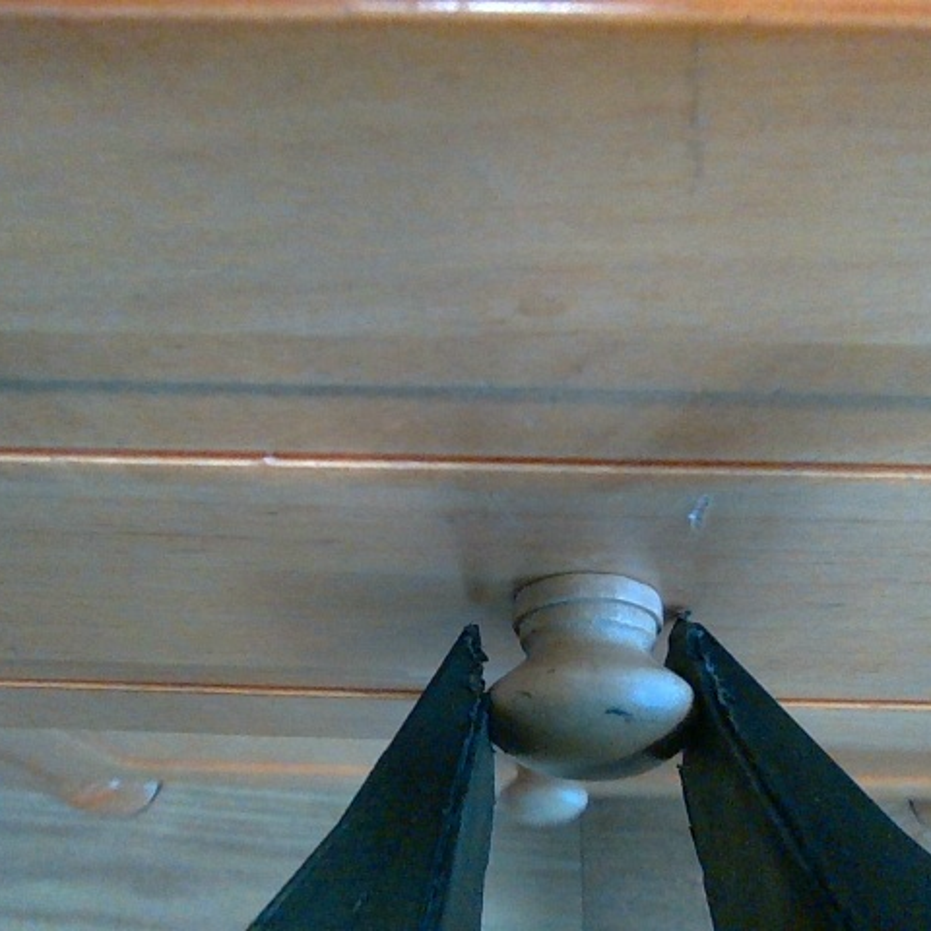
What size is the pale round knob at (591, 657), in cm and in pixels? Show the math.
Physical size ≈ 2.2 cm
Edges: (591, 575), (591, 778)
Apparent size = 778 − 575 = 203 px
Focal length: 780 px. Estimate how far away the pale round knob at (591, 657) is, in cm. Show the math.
Depth = focal length × physical size / apparent size = 780 × 2.2 / 203 = 8.5 cm
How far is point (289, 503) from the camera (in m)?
0.075
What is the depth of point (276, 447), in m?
0.068
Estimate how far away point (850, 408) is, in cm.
6.2
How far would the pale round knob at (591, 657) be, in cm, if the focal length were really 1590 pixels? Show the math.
Depth = focal length × physical size / apparent size = 1590 × 2.2 / 203 = 17.2 cm
